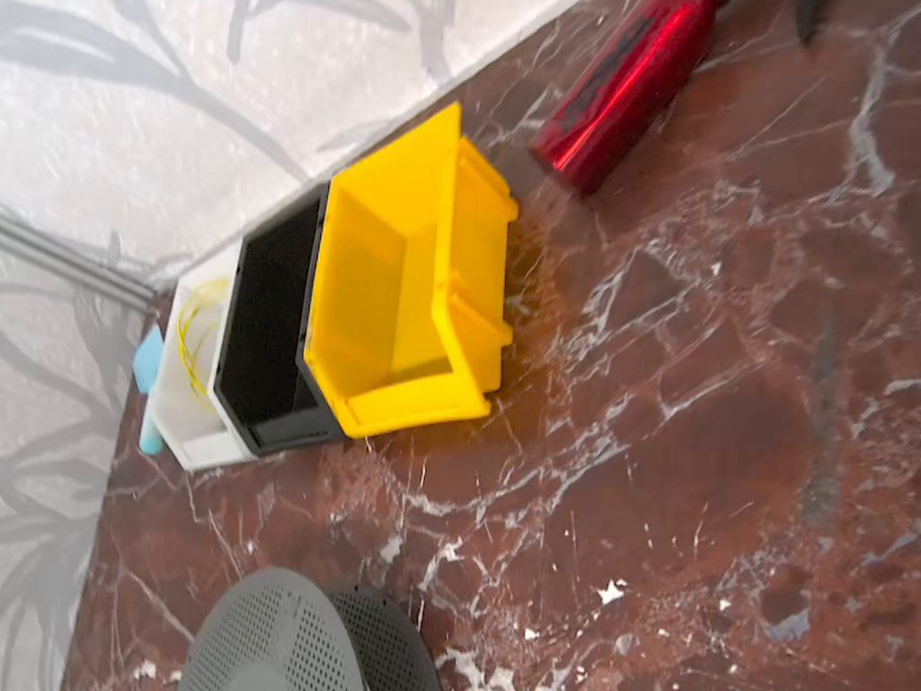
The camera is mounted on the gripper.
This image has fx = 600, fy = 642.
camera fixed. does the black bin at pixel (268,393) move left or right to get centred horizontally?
Right.
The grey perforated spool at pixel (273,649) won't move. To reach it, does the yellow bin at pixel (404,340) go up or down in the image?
Down.
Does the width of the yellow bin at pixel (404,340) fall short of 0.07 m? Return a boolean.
False
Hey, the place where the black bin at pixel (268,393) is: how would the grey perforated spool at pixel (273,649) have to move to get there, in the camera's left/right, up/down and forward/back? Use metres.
0.033 m to the left; 0.154 m up; 0.158 m forward.
